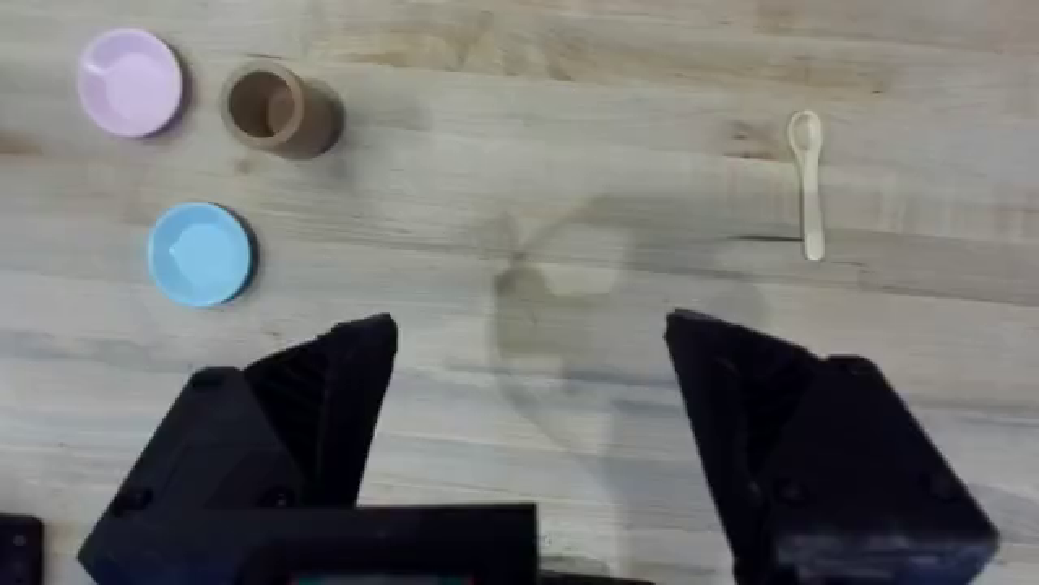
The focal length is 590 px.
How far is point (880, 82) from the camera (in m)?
0.439
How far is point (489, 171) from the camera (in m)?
0.449
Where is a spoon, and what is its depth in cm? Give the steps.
Pixel: (806, 179)
Endpoints: (802, 111), (818, 260)
Apparent size = √((818 − 802)² + (260 − 111)²) = 150 px
Actual size ≈ 11.2 cm
Depth = focal length × actual size ÷ apparent size = 590 × 11.2 ÷ 150 = 44.1 cm
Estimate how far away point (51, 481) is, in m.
0.473
